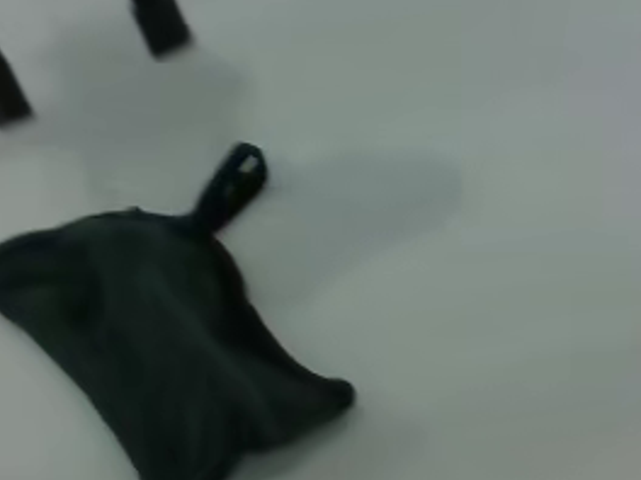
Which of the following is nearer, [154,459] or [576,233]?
[154,459]

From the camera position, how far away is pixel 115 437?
458 mm

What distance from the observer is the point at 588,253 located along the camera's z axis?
52.9cm

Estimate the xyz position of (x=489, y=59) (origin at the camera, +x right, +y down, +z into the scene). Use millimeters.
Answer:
(72, -77, 634)

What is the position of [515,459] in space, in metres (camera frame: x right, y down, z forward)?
(0.060, 0.068, 0.450)

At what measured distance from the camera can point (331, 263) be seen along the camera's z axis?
1.741ft

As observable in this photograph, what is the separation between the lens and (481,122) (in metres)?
0.60

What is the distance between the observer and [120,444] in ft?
1.51

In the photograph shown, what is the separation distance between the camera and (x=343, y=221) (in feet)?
1.80

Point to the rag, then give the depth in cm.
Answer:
[159,347], 47.0 cm

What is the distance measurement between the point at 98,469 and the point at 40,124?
0.660 feet

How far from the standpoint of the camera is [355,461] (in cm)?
45.1

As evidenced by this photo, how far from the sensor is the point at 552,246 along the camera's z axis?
53.3cm

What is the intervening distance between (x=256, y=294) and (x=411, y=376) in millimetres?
69

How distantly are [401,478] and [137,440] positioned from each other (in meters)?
0.08

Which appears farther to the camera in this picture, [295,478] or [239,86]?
[239,86]

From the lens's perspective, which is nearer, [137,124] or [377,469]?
[377,469]

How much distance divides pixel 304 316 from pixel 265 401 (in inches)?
2.39
